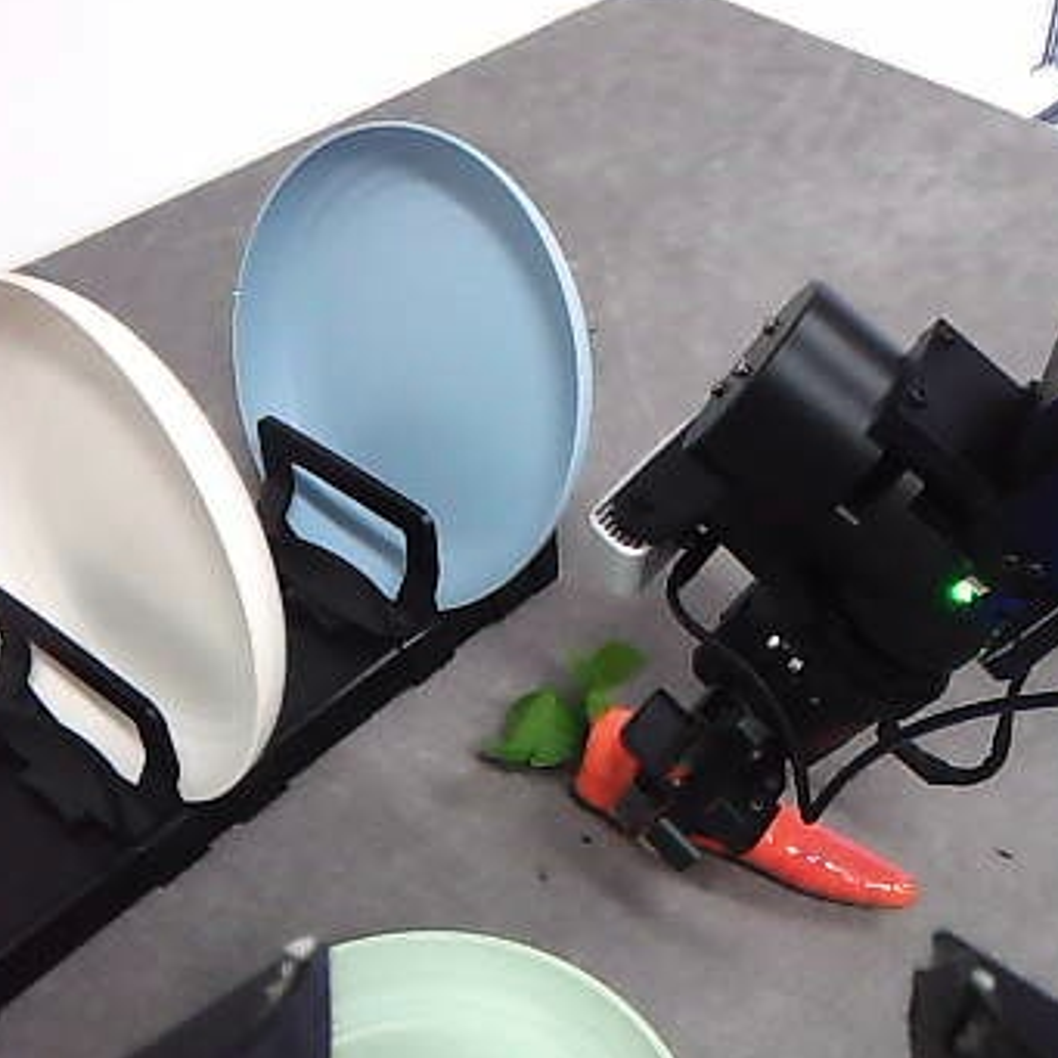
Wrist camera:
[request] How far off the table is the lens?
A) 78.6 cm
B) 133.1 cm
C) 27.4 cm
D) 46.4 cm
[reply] D)
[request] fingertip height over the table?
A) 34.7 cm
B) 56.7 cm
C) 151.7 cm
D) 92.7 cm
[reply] A)
